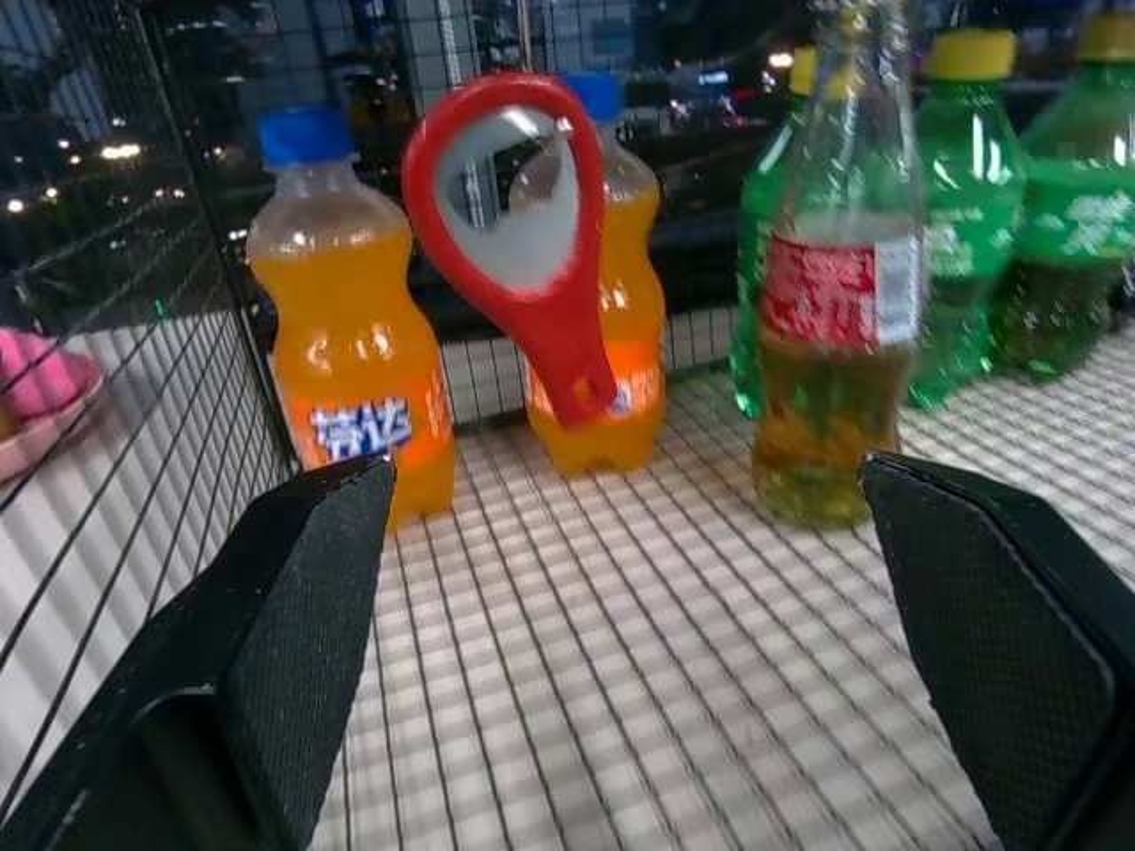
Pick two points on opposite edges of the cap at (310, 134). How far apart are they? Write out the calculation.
True size ≈ 3.0 cm
Edges: (261, 140), (348, 130)
Apparent size = √((348 - 261)² + (140 - 130)²) = 88 px
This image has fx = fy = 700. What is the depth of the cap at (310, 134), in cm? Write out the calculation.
Distance = focal length × true size / apparent size = 700 × 3.0 / 88 = 23.9 cm
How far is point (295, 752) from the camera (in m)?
0.07
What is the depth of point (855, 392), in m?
0.25
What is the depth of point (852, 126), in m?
0.23
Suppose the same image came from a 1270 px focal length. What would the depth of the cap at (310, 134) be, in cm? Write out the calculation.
Distance = focal length × true size / apparent size = 1270 × 3.0 / 88 = 43.3 cm
